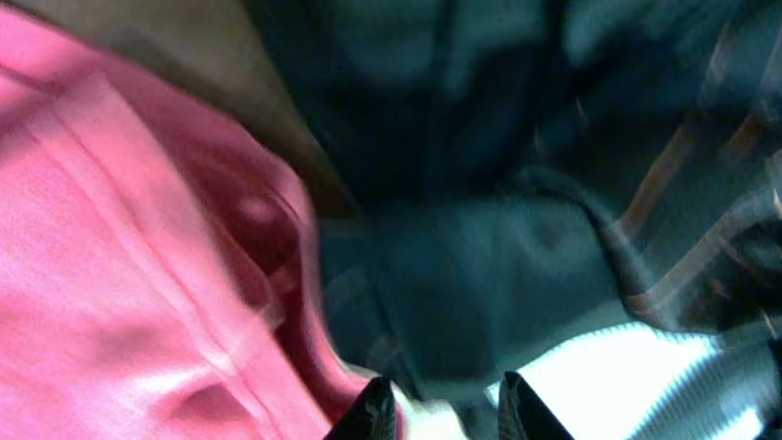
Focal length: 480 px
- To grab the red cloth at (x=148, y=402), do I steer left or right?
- With respect to the fingers, the red cloth at (x=148, y=402) is located on the left.
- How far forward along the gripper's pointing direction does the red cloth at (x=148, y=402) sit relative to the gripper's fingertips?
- Projected onto the approach axis, the distance from the fingertips to the red cloth at (x=148, y=402) comes to 0.027 meters.
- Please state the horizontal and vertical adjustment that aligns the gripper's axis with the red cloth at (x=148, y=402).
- The in-plane displacement from the gripper axis to the red cloth at (x=148, y=402) amounts to 0.081 meters to the left and 0.024 meters down.
